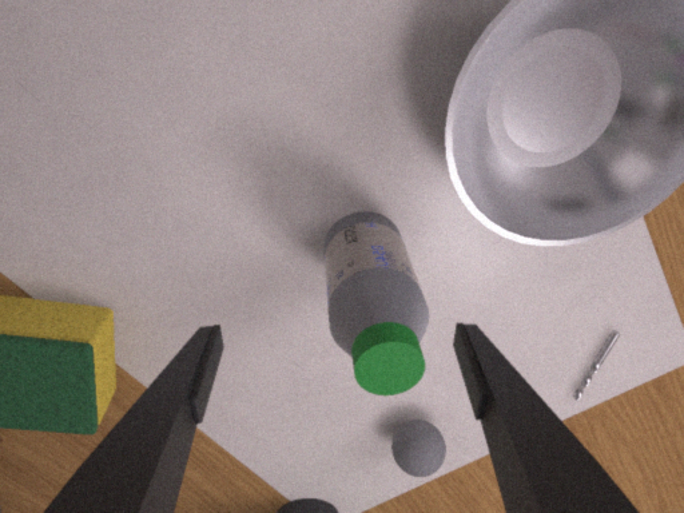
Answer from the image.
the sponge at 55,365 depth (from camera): 270mm
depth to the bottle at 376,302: 211mm
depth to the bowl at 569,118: 256mm
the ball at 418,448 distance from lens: 340mm
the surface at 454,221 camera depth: 287mm
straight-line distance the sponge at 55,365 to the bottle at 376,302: 190mm
